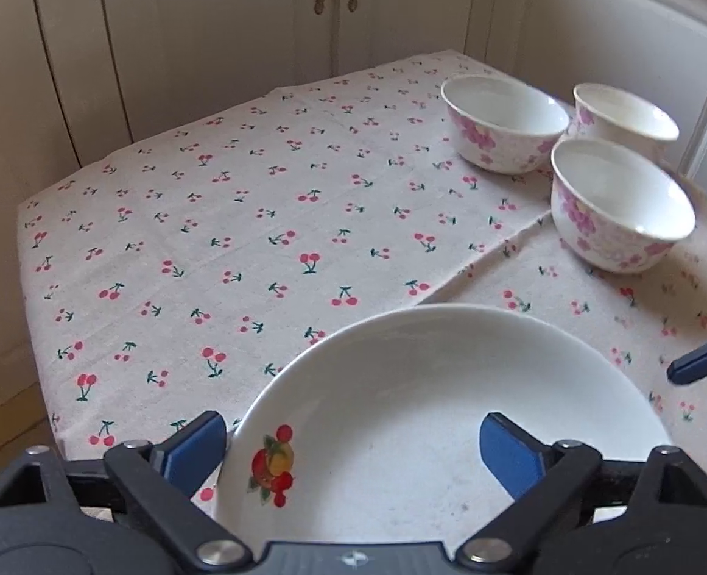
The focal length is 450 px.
**Depth estimate for the cherry-print cloth near x=249, y=243, please.**
0.286 m

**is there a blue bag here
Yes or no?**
no

**In terms of depth, which comes first from the camera: the spot at x=73, y=303 or the spot at x=330, y=12?**
the spot at x=73, y=303

**Looking at this photo, is the spot at x=434, y=132 or the spot at x=612, y=250 farther from where the picture was taken?**
the spot at x=434, y=132

